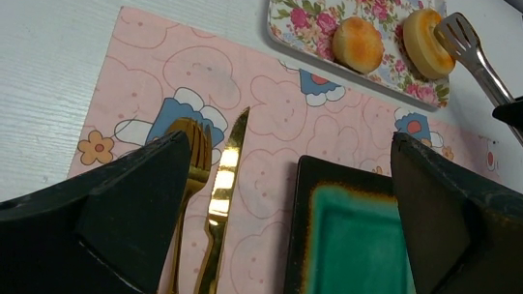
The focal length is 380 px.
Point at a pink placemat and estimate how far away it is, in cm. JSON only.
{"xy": [166, 72], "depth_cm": 33.9}
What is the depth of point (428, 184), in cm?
10.3
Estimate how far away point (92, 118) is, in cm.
29.7
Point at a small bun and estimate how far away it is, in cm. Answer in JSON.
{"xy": [358, 44], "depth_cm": 43.2}
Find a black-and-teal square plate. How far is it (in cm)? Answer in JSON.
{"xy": [349, 277], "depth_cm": 37.9}
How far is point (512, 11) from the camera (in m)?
0.766
